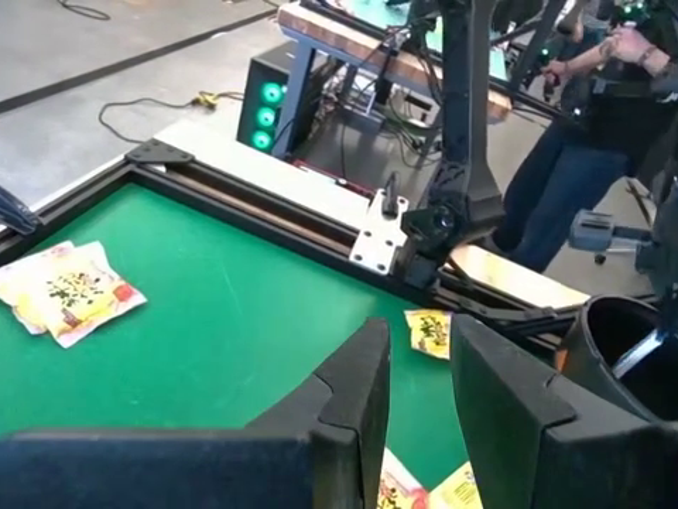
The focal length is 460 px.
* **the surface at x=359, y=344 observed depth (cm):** 8.7
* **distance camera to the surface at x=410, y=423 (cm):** 42.6
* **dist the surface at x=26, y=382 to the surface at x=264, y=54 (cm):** 198.0
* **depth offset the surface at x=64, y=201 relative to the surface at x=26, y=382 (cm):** 13.3
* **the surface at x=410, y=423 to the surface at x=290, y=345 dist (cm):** 13.8
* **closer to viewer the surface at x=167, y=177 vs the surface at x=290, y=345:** surface at x=290, y=345
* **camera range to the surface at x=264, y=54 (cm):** 208.0
